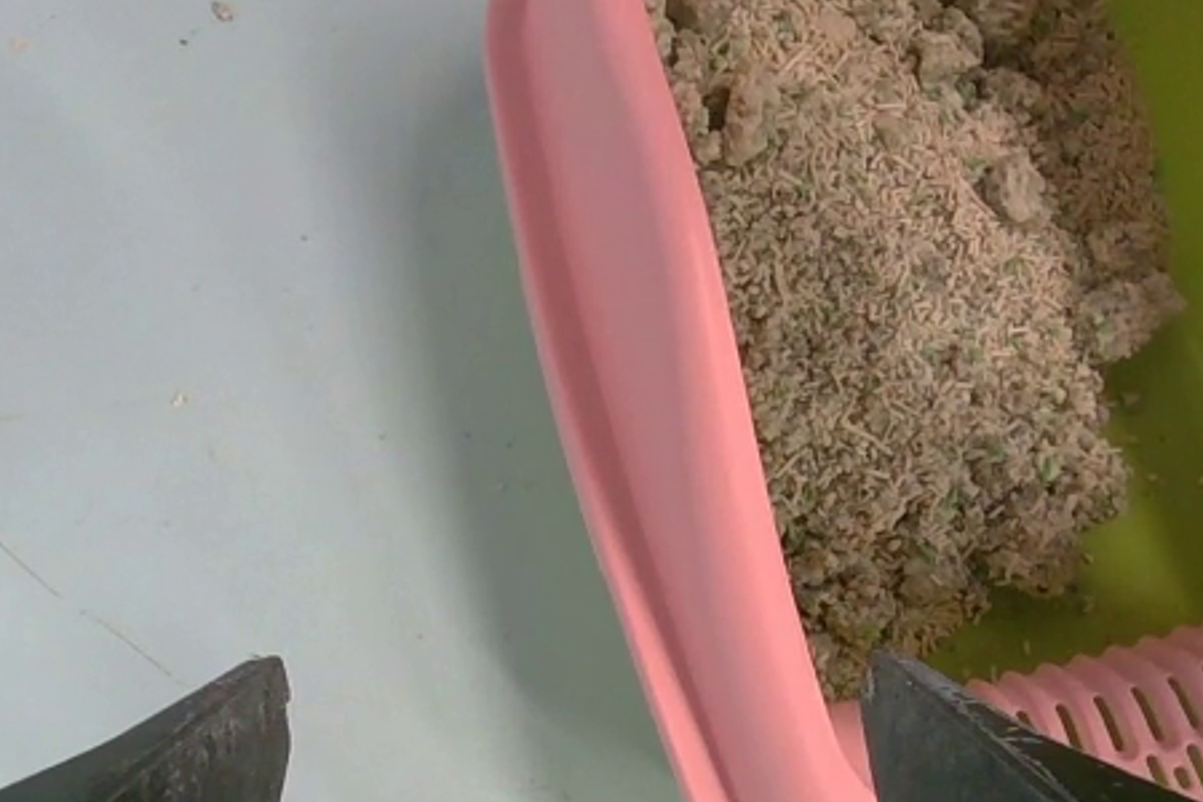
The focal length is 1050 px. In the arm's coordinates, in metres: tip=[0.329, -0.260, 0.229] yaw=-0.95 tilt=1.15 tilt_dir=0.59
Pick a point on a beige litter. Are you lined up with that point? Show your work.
Beige litter: at (920, 140)
Spot straight below the gripper: (539, 780)
Gap right in the picture ≈ 0.138 m
Gap up in the picture ≈ 0.229 m
Picture right, in the arm's axes = (cos(yaw), sin(yaw)) = (cos(-0.95), sin(-0.95)) = (0.582, -0.813)
Picture up, in the arm's axes = (-sin(yaw), cos(yaw)) = (0.813, 0.582)
Move = gap right × picture right + gap up × picture up = 0.138 × (0.582, -0.813) + 0.229 × (0.813, 0.582) = (0.266, 0.021) m
Goal = tip + move = (0.329, -0.260) + (0.266, 0.021) = (0.595, -0.239) m
Length of the move = √(0.266² + 0.021²) = 0.267 m
Lined up (within 0.02 m)? 0.267 ≥ 0.02, so no
